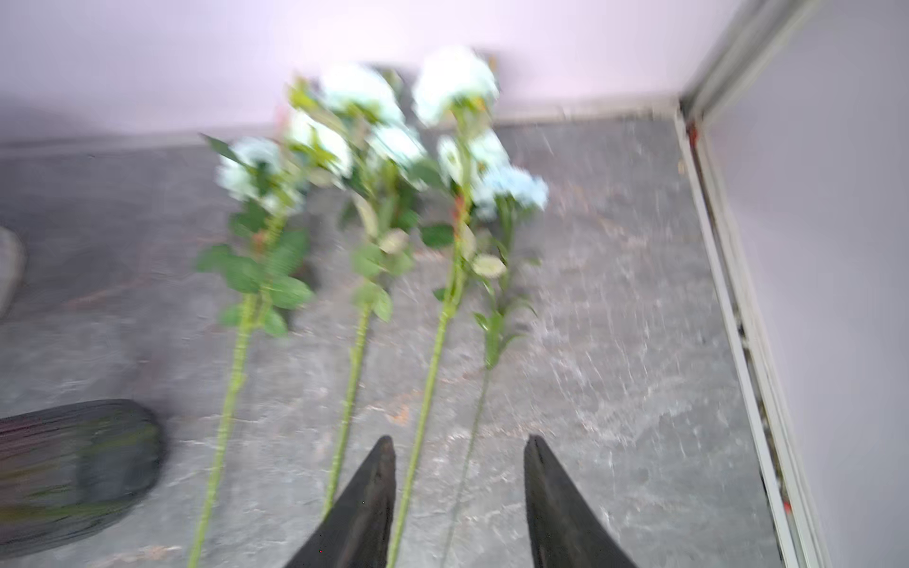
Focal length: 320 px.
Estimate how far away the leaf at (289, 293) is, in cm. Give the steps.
Physical span: about 3.9 cm
Opposite edges: (270, 286), (308, 300)
Span in the image = sqrt((308 - 270)^2 + (300 - 286)^2) = 40 px
Distance from the camera = focal length * physical span / span in the image = 320 * 3.9 / 40 = 31.2 cm
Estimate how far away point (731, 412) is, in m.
0.28
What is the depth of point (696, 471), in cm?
27.3
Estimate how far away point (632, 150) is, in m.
0.37
